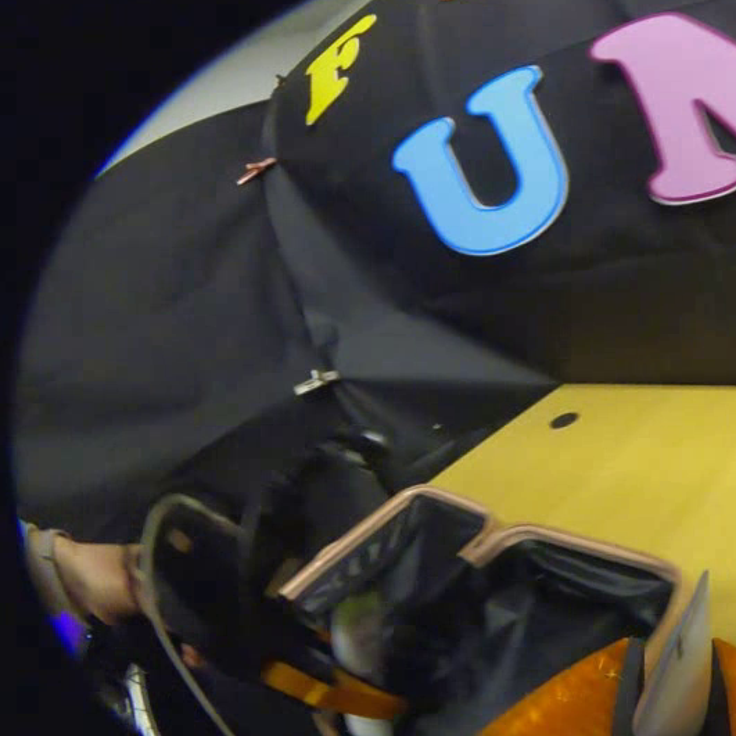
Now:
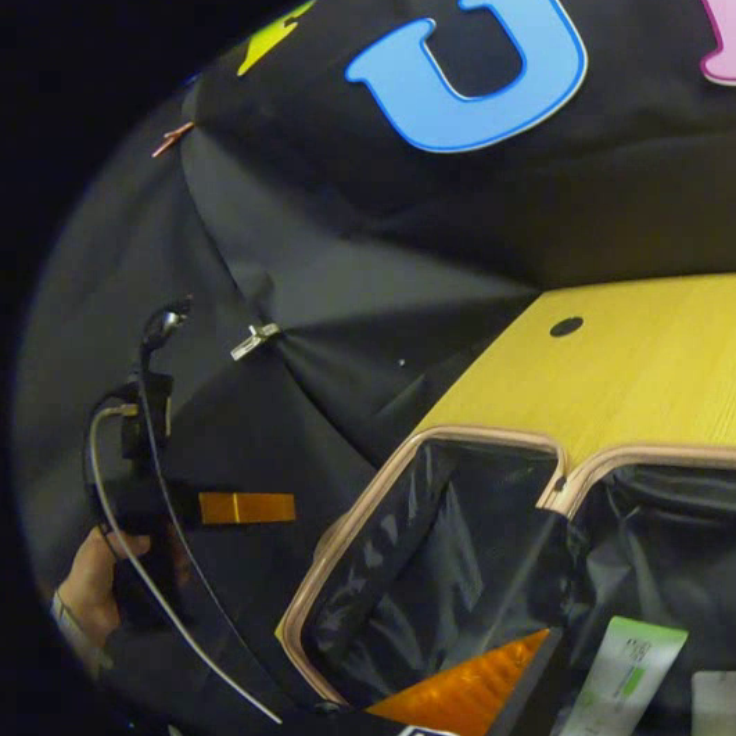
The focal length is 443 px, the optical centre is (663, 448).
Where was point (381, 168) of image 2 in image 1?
[427, 255]
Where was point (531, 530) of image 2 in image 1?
[448, 569]
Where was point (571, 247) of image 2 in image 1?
[576, 349]
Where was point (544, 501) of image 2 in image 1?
[463, 552]
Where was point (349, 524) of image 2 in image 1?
[343, 544]
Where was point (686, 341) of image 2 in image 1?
[645, 445]
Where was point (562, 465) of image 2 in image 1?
[486, 530]
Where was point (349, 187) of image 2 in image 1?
[405, 270]
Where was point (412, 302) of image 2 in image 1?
[449, 377]
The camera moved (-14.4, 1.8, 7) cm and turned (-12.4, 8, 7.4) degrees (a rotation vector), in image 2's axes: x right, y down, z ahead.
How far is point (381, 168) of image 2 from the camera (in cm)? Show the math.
Match in image 1: (427, 255)
Lens distortion: too large to triangulate
Depth ~ 41.7 cm
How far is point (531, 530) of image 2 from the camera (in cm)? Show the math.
Match in image 1: (448, 569)
Lens distortion: too large to triangulate
Depth ~ 27.3 cm
